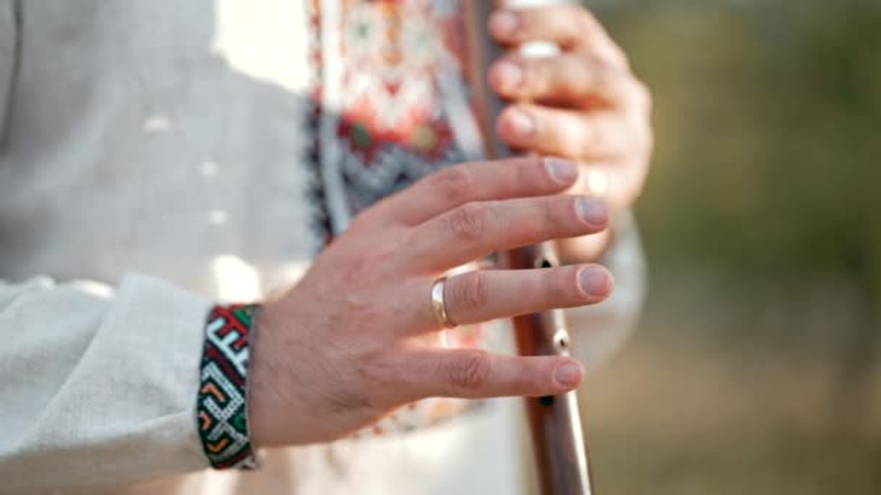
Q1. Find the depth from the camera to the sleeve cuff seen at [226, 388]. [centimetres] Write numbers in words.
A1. sixty-nine centimetres

